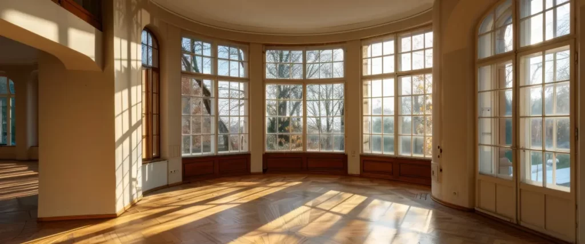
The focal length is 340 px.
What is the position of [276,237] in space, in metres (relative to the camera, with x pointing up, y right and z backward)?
(-1.32, -0.19, -3.91)

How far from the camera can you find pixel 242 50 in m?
8.33

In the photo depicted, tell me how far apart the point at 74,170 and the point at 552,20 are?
240 inches

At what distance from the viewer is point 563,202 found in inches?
141

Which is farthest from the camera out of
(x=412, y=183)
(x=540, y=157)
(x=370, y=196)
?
(x=412, y=183)

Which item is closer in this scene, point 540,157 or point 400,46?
point 540,157

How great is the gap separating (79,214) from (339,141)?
553 cm

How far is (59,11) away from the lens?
11.7ft

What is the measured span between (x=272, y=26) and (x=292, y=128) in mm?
2497

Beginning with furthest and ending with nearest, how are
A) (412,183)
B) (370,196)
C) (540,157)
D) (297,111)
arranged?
(297,111) → (412,183) → (370,196) → (540,157)

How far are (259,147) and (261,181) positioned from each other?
3.82 ft

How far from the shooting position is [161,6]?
21.7ft

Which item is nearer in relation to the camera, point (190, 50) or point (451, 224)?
point (451, 224)

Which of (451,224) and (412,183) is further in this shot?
(412,183)

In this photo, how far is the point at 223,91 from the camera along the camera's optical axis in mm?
7945

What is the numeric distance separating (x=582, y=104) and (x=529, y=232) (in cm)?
160

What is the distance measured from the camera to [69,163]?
457 cm

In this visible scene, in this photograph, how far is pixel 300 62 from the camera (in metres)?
8.60

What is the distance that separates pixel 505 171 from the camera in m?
4.36

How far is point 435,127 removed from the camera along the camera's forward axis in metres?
5.48

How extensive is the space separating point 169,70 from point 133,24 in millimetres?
1583

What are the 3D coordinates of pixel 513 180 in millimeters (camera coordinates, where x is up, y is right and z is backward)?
(-721, 2712, -4195)

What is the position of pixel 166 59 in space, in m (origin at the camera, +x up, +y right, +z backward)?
(1.25, -2.52, -6.84)
